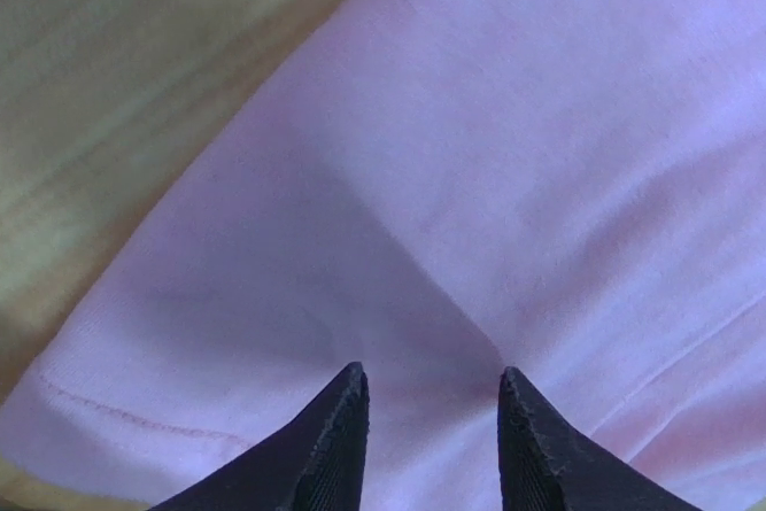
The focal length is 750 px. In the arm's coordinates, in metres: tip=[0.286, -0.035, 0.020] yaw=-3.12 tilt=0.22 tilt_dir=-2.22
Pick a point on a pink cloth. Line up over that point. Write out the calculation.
Pink cloth: pixel (697, 147)
Where the gripper would land: (422, 335)
Error right in the picture ≈ 0.051 m
Error up in the picture ≈ 0.043 m
Picture right, in the arm's axes = (cos(yaw), sin(yaw)) = (cos(-3.12), sin(-3.12)) = (-1.000, -0.022)
Picture up, in the arm's axes = (-sin(yaw), cos(yaw)) = (0.022, -1.000)
Move = error right × picture right + error up × picture up = 0.051 × (-1.000, -0.022) + 0.043 × (0.022, -1.000) = (-0.050, -0.044) m
New position = tip + move = (0.286, -0.035) + (-0.050, -0.044) = (0.236, -0.079) m
Length of the move = √((-0.050)² + (-0.044)²) = 0.067 m
Lined up before moving (within 0.02 m)? 0.067 ≥ 0.02, so no
